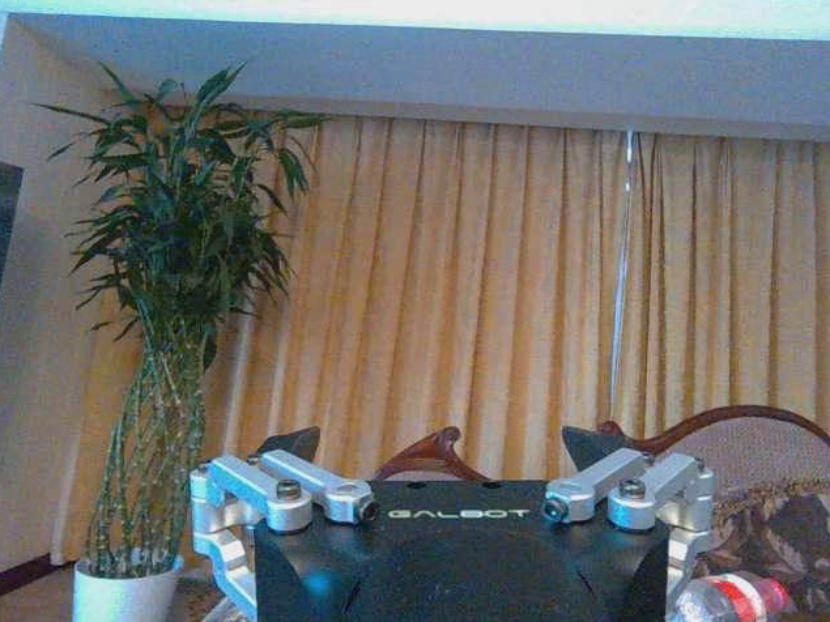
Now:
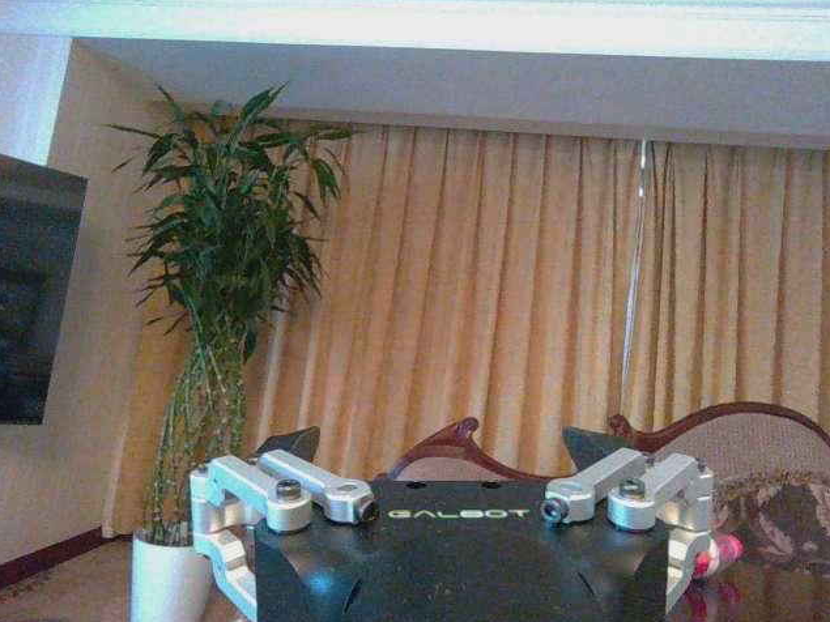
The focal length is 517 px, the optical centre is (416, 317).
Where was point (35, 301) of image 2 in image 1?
out of view
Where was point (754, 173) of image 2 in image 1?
[744, 165]
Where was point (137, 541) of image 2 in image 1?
[79, 574]
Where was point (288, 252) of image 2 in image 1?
[251, 250]
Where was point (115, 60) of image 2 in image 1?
[59, 41]
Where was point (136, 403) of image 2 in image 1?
[90, 416]
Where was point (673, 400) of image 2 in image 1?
[665, 405]
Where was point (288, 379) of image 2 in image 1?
[255, 388]
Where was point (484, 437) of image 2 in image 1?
[466, 447]
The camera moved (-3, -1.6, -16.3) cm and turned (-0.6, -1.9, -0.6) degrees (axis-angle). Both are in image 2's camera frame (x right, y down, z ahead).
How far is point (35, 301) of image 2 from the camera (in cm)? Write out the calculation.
Same point in image 1: out of view, so can't triangulate
Depth ≈ 186.7 cm
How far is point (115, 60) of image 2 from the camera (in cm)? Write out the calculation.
Same point in image 1: (59, 41)
Lens distortion: small
Corrected for the turn = (59, 41) rotated by (0.6, 1.9, 0.6) degrees = (85, 37)
Shift in x = 85 - 115 = -30 px
Pixels from centre = 85 - 416 = -331 px
Depth = (focal length × move right - pixels from centre × move ahead) / shift = (517 × (-3) - (-331) × (-16.3)) / (-30) = (-1551 - 5395.3) / (-30) = -6946.3 / (-30) = 231.5 cm
